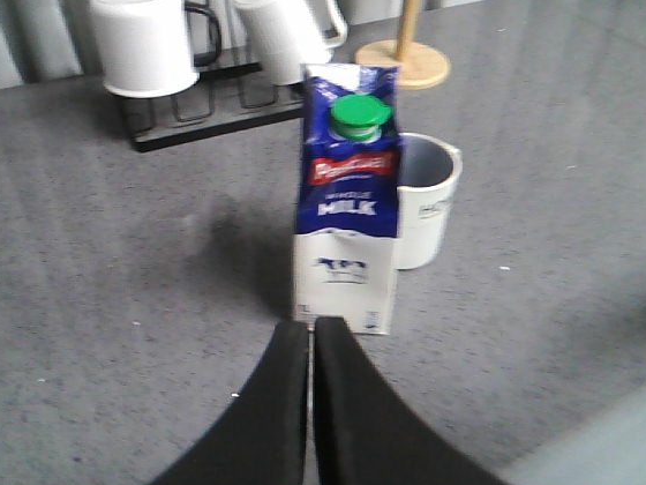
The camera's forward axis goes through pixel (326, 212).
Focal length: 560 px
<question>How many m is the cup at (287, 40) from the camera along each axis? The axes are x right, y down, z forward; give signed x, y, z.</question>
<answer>(-0.041, -0.183, 0.606)</answer>
